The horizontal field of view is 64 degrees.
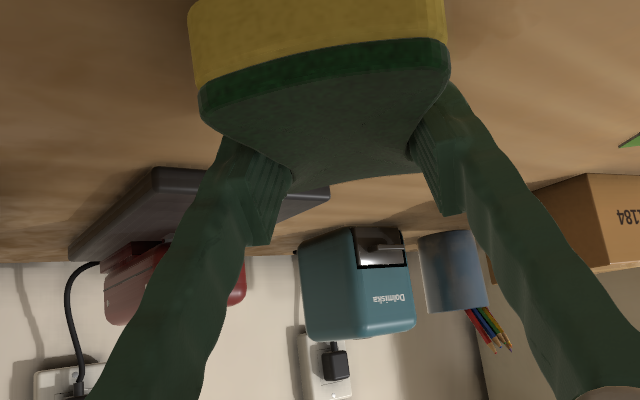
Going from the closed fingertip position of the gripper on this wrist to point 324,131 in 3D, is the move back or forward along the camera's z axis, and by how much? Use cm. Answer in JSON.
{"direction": "back", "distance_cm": 2.5}

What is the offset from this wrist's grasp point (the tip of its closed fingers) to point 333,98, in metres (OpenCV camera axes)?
(-0.005, -0.003, -0.046)

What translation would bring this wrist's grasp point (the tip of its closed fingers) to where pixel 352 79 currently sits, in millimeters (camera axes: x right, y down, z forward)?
(-1, -6, -55)

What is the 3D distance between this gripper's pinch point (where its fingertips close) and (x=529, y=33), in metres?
0.086

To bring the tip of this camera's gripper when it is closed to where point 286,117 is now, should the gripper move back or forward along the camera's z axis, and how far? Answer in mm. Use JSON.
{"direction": "back", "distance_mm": 39}

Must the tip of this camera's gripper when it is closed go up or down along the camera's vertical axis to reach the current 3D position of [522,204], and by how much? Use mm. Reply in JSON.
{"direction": "down", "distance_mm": 23}

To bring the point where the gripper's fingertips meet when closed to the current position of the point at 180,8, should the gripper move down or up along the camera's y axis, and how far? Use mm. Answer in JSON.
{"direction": "up", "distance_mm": 36}

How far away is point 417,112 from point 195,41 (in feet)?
0.199

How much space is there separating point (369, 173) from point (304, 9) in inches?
3.54

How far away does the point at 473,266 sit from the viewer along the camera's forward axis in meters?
0.657

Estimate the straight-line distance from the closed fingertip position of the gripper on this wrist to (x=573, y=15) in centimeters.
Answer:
9.7

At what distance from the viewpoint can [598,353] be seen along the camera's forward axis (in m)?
0.077

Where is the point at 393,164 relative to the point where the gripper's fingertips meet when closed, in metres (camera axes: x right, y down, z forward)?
(0.019, 0.009, 0.015)

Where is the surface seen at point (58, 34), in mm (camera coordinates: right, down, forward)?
(-81, -51, 159)

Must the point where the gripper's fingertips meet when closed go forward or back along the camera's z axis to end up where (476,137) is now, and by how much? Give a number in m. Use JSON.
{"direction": "back", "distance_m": 0.041}

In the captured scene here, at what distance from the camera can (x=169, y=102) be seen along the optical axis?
0.214 m

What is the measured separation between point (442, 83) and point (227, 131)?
0.056m

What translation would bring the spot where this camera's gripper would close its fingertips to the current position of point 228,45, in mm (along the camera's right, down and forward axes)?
(-31, -15, -50)

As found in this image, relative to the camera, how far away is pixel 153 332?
0.335 ft

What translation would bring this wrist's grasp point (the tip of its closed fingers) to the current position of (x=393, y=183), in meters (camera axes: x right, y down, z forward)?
(0.048, 0.010, 0.217)
